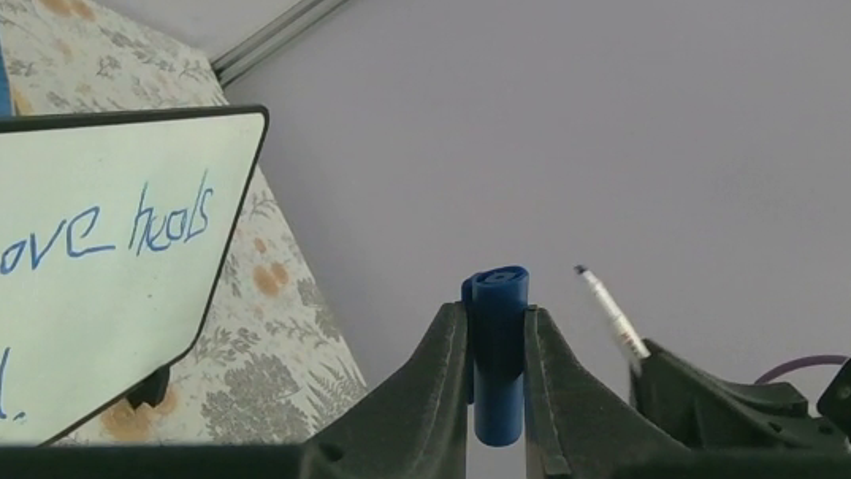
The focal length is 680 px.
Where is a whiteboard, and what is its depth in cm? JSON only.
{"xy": [34, 232], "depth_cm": 31.0}
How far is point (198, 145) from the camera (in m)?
0.42
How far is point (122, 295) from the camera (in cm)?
40.5
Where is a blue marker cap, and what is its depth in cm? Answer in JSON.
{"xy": [499, 287], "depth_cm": 13.9}
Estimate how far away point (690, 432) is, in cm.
33.4
